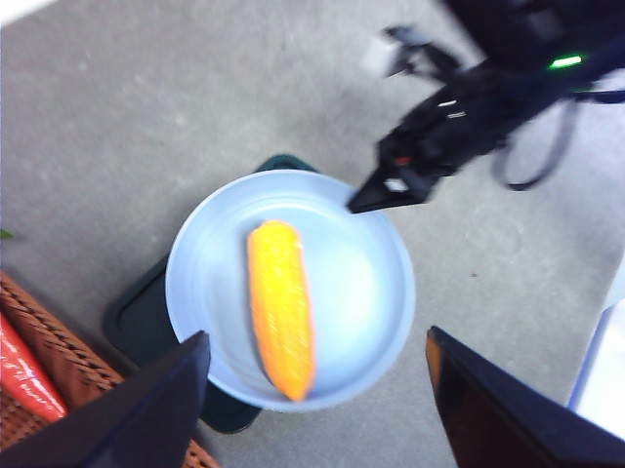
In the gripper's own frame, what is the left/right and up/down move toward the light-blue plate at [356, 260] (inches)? The alignment correction needed for the light-blue plate at [356, 260] in the gripper frame is 1.3 inches to the right and 3.7 inches down.
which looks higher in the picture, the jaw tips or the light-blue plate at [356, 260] The light-blue plate at [356, 260] is higher in the picture.
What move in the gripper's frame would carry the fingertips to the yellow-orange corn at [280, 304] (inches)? You'd move 1.2 inches to the left, 3.9 inches down and 7.7 inches forward.
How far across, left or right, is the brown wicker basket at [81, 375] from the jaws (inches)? 6.9 inches to the left, roughly.
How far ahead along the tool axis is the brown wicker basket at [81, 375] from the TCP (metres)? I'd say 0.165 metres.
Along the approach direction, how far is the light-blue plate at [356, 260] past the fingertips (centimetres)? 26.6 centimetres forward.
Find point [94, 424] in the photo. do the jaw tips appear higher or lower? In the photo, the jaw tips appear higher than point [94, 424].
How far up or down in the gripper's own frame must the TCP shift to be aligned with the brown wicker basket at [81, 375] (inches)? The gripper should go 5.6 inches down.
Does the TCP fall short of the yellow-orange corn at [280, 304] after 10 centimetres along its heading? yes
